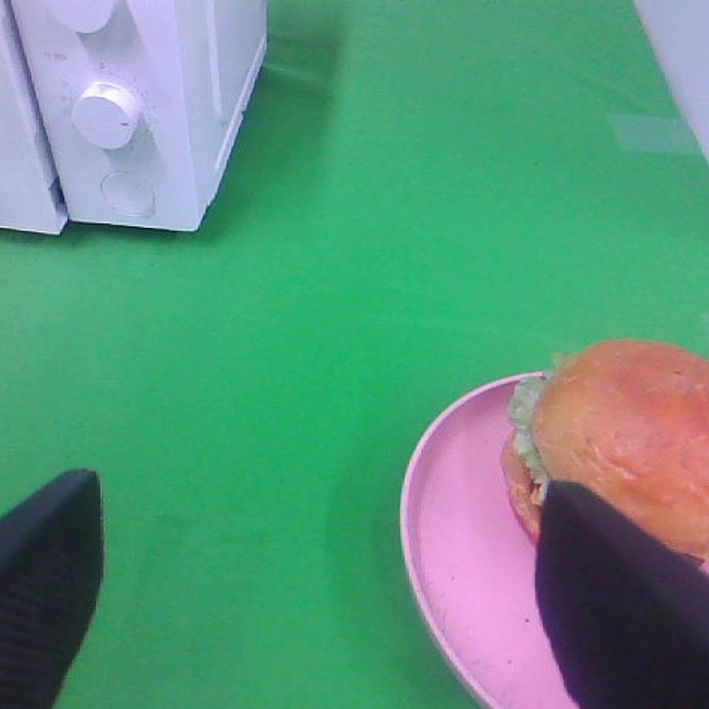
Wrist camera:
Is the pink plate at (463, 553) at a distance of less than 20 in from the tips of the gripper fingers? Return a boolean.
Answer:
True
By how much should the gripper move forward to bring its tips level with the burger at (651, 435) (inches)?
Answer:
Still 6.5 in.
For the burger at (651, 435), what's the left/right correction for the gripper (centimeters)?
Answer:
Best guess: 13.3 cm to the right.
